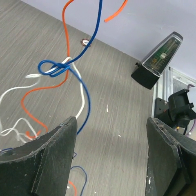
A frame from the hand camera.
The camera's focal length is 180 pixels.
Depth comparison of the surface at column 180, row 165 and the surface at column 0, row 140: the farther is the surface at column 0, row 140.
From the camera's viewpoint, the closer of the surface at column 40, row 148 and the surface at column 106, row 83 is the surface at column 40, row 148.
Of the surface at column 162, row 160 and the surface at column 181, row 11, the lower depth value goes to the surface at column 162, row 160.
